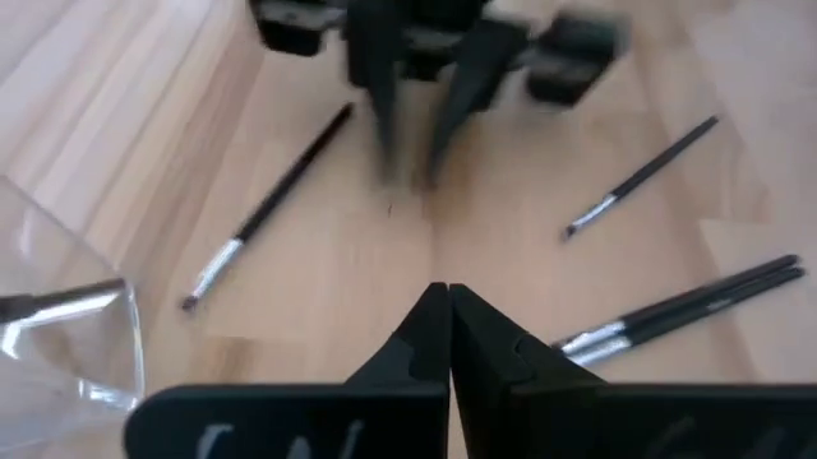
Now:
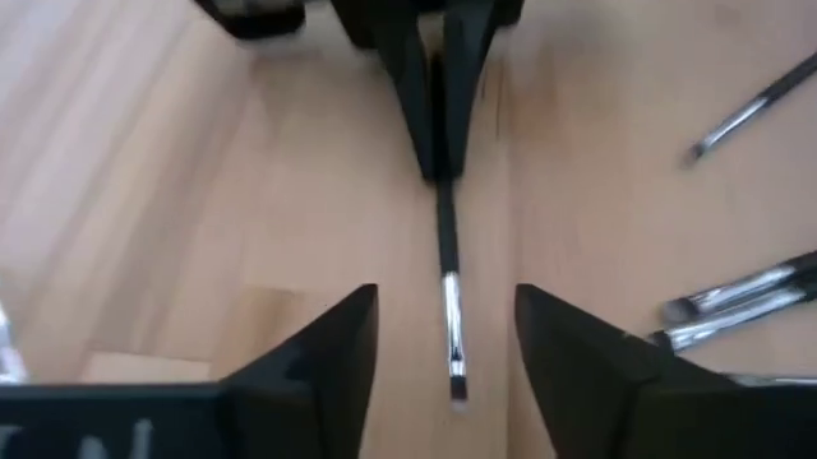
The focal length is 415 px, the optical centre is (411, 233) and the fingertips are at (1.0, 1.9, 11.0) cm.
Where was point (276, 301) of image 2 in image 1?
[238, 350]
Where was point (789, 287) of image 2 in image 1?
[623, 336]
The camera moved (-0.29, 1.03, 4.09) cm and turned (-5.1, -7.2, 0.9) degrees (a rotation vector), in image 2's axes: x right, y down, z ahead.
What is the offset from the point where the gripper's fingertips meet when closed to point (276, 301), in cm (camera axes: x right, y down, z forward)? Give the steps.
Match in image 1: (238, 350)
Lens distortion: small
Corrected for the turn = (238, 350) rotated by (5.1, 7.2, -0.9) degrees = (301, 309)
Parallax in x = 301 - 276 = 25 px
Pixels from centre = 301 - 411 = -110 px
Depth = (focal length · move right - pixels from centre · move ahead) / parallax = (415 · (-0.29) - (-110) · 4.09) / 25 = (-120.35 - (-449.9)) / 25 = 329.55 / 25 = 13.2 cm
Right of the camera = (x - centre x) · depth / focal length = (276 - 411) · 13.2 / 415 = -4.3 cm
Down from the camera = (y - centre y) · depth / focal length = (301 - 233) · 13.2 / 415 = 2.2 cm
Offset = (right, down, depth) - fingertips = (-4.3, 2.2, 13.2) - (1.0, 1.9, 11.0) = (-5.3, 0.3, 2.2) cm
If I closed now, would that point be between the fingertips? no
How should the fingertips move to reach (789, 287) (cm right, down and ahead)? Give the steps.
Match in image 1: (623, 336)
Lens distortion: small
Corrected for the turn = (623, 336) rotated by (5.1, 7.2, -0.9) degrees = (690, 300)
Parallax in x = 690 - 789 = -99 px
Pixels from centre = 690 - 411 = 279 px
Depth = (focal length · move right - pixels from centre · move ahead) / parallax = (415 · (-0.29) - 279 · 4.09) / (-99) = (-120.35 - 1141.11) / (-99) = -1261.46 / (-99) = 12.7 cm
Right of the camera = (x - centre x) · depth / focal length = (789 - 411) · 12.7 / 415 = 11.6 cm
Down from the camera = (y - centre y) · depth / focal length = (287 - 233) · 12.7 / 415 = 1.7 cm
Offset = (right, down, depth) - fingertips = (11.6, 1.7, 12.7) - (1.0, 1.9, 11.0) = (10.6, -0.2, 1.7) cm
If I closed now, would that point be between the fingertips? no
